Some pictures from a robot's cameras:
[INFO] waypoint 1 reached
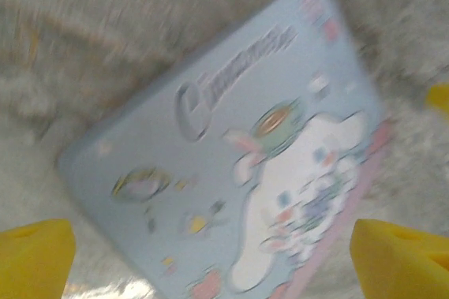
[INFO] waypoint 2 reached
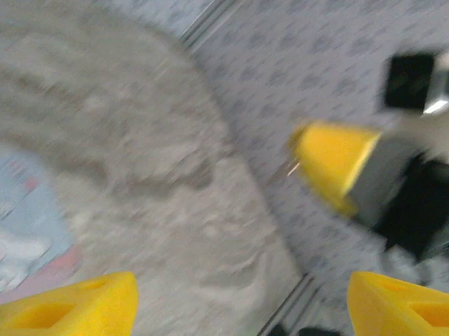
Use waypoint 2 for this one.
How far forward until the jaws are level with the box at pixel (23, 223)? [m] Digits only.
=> 0.142
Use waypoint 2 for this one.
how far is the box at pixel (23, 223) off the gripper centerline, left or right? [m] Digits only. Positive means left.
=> 0.193
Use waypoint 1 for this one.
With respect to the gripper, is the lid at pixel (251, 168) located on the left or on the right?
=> right
